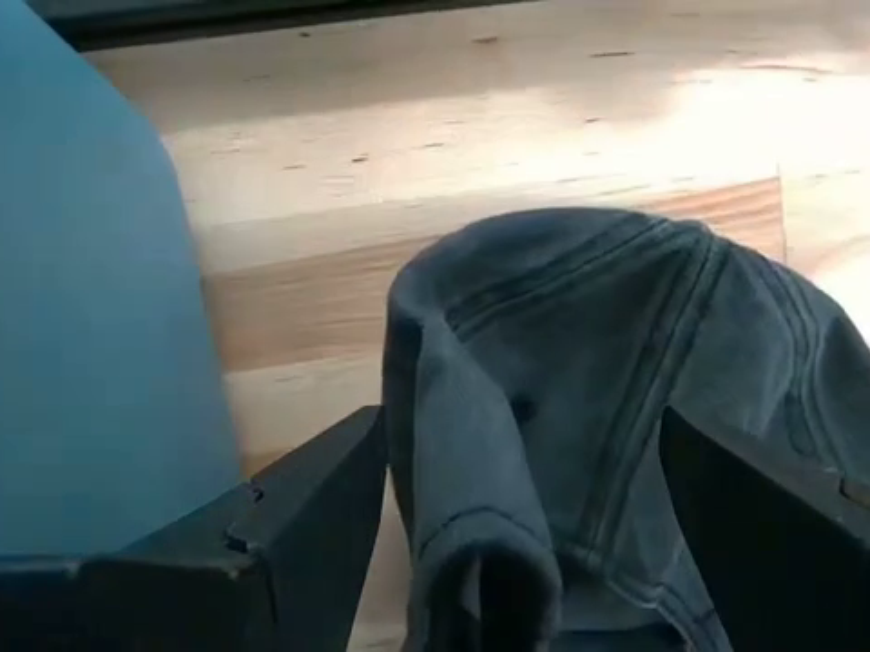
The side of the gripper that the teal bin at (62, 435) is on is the left.
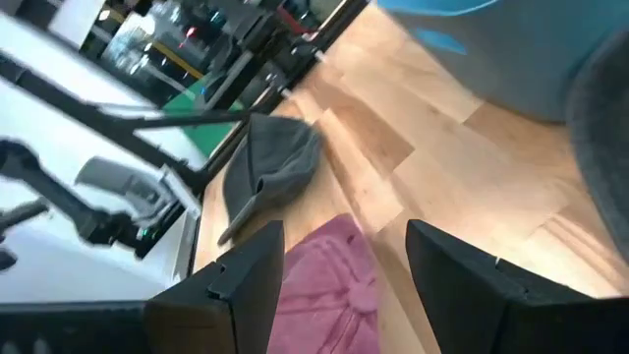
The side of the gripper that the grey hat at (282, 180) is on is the left.
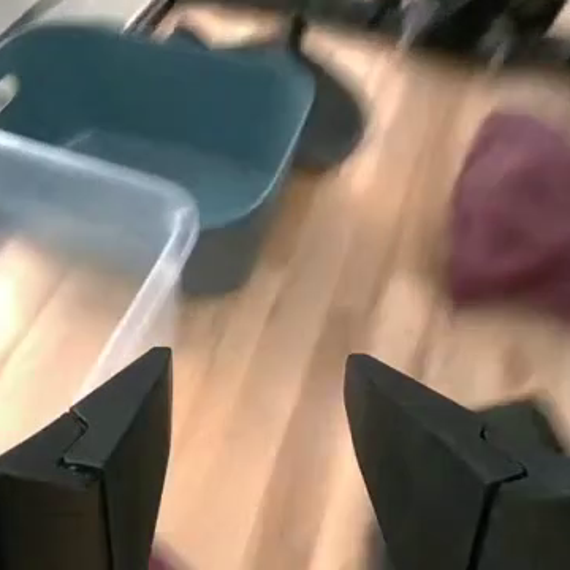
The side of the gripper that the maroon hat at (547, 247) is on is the right.
